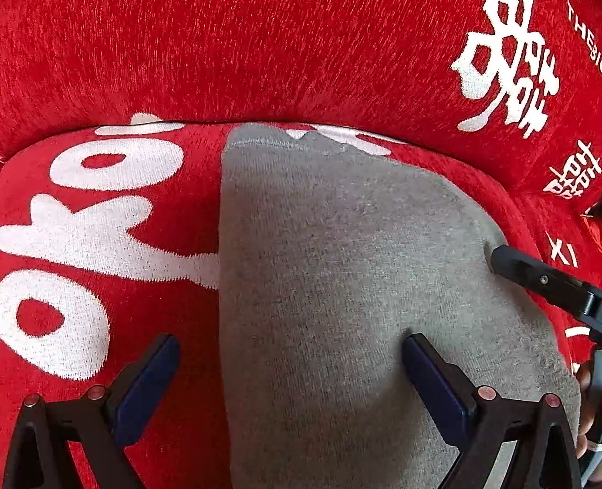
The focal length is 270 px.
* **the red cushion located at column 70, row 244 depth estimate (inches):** 5
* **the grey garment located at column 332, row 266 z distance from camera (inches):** 5
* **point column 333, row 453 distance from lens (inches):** 3
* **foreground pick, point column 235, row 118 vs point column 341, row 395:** point column 341, row 395
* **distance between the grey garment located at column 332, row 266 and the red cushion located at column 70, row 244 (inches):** 6
